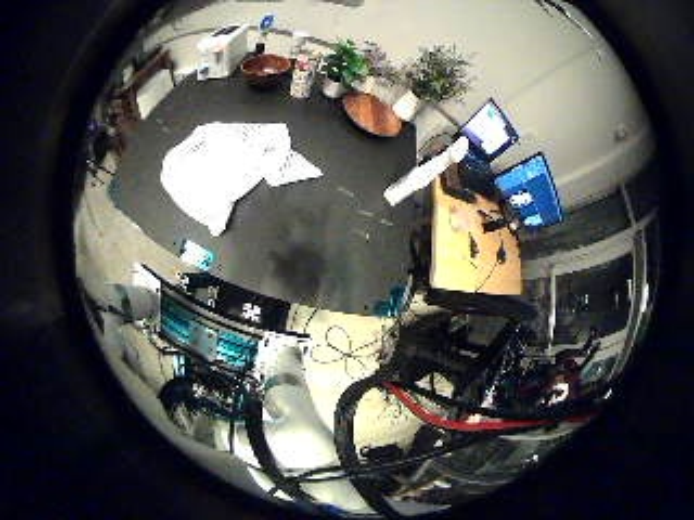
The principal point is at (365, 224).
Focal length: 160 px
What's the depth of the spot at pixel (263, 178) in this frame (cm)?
Somewhere near 36.5 centimetres.
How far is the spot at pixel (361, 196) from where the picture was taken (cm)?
49.0 centimetres or so.
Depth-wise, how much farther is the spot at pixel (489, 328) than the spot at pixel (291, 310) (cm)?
Roughly 31.1 centimetres farther from the camera.
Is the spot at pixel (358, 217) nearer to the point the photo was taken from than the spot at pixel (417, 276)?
yes
